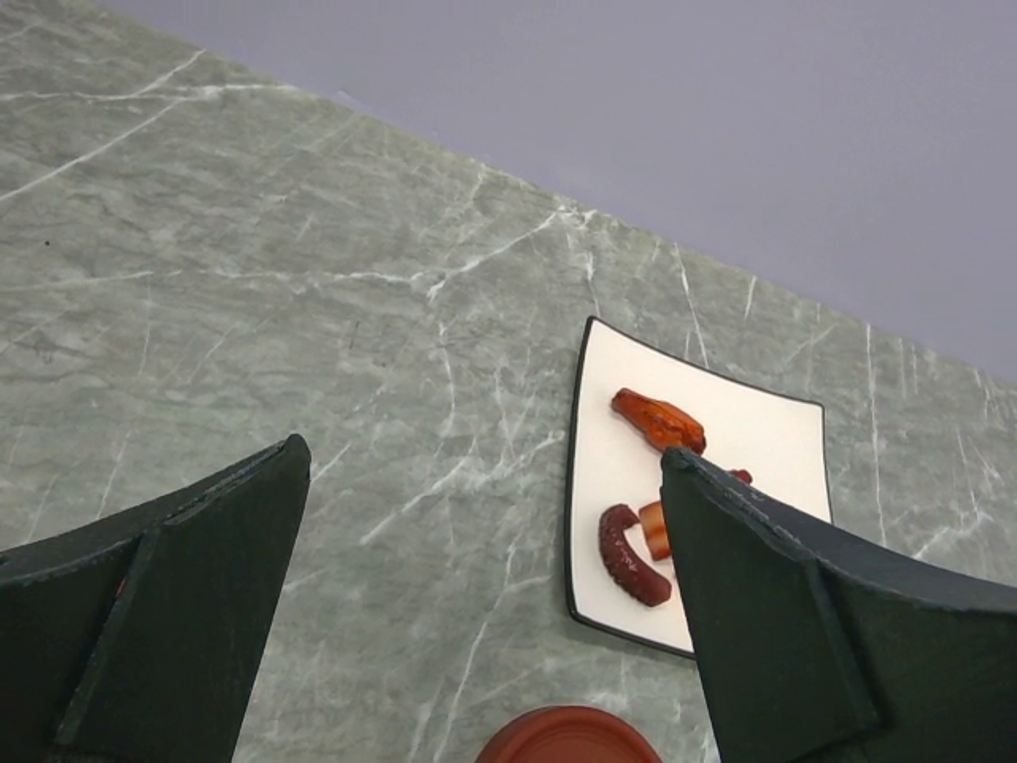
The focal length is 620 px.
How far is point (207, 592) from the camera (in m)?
0.102
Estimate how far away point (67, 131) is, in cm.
37.8
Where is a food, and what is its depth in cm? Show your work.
Position in the image: (641, 580)
Endpoints: (605, 510), (653, 605)
Span in the image = sqrt((653 - 605)^2 + (605 - 510)^2) = 106 px
Physical span ≈ 5.9 cm
Depth = focal length * physical span / span in the image = 620 * 5.9 / 106 = 34.5 cm
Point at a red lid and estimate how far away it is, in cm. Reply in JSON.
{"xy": [549, 735], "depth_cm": 29.8}
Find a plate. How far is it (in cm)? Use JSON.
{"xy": [765, 433], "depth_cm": 46.6}
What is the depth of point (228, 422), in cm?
32.9
